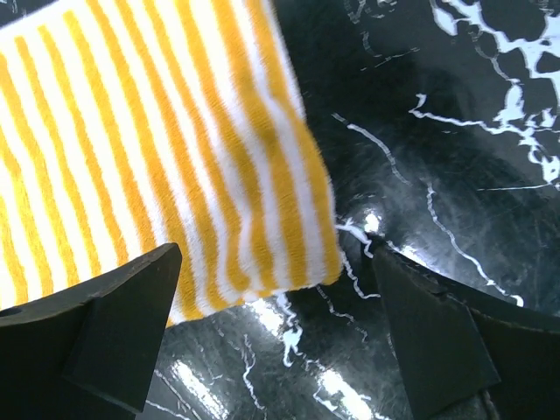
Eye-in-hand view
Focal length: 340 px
### Which sits in front relative to the camera, point 139,404 or point 447,156?
Looks like point 139,404.

### How far is point 304,293 from me, looking through this camera? Use centimeters.
I'd estimate 18.4 cm.

### What's the distance from my viewpoint to point 52,187? Use centimeters.
It's about 18.1 cm away.

### Depth reading at point 82,244? Use centimeters.
I'd estimate 17.8 cm.

### Of the two, point 101,233 and point 463,326, which one is farther back?
The more distant is point 101,233.

